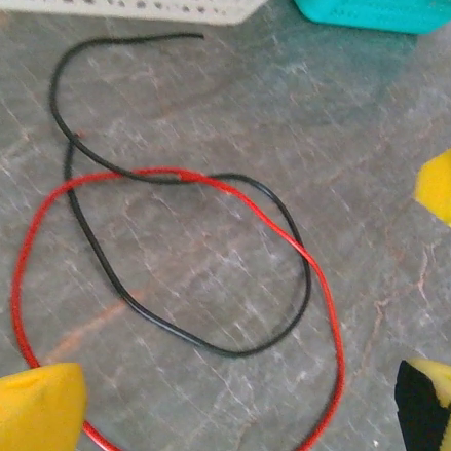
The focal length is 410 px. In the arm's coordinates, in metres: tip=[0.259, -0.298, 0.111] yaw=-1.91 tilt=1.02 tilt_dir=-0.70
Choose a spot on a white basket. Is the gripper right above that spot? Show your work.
White basket: pixel (212, 4)
Where the gripper would land: (127, 406)
Error right in the image ≈ 0.018 m
Error up in the image ≈ 0.235 m
Image right, in the arm's axes = (cos(yaw), sin(yaw)) = (cos(-1.91), sin(-1.91)) = (-0.333, -0.943)
Image up, in the arm's axes = (-sin(yaw), cos(yaw)) = (0.943, -0.333)
Move = error right × image right + error up × image up = 0.018 × (-0.333, -0.943) + 0.235 × (0.943, -0.333) = (0.216, -0.095) m
New position = tip + move = (0.259, -0.298) + (0.216, -0.095) = (0.475, -0.393) m
Length of the move = √(0.216² + (-0.095)²) = 0.236 m
Lined up (within 0.02 m)? 0.236 ≥ 0.02, so no
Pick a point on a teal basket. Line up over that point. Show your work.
Teal basket: pixel (415, 9)
Where the gripper would land: (127, 406)
Error right in the image ≈ 0.215 m
Error up in the image ≈ 0.341 m
Image right, in the arm's axes = (cos(yaw), sin(yaw)) = (cos(-1.91), sin(-1.91)) = (-0.333, -0.943)
Image up, in the arm's axes = (-sin(yaw), cos(yaw)) = (0.943, -0.333)
Move = error right × image right + error up × image up = 0.215 × (-0.333, -0.943) + 0.341 × (0.943, -0.333) = (0.250, -0.316) m
New position = tip + move = (0.259, -0.298) + (0.250, -0.316) = (0.509, -0.614) m
Length of the move = √(0.250² + (-0.316)²) = 0.403 m
Already lined up (within 0.02 m)? 0.403 ≥ 0.02, so no
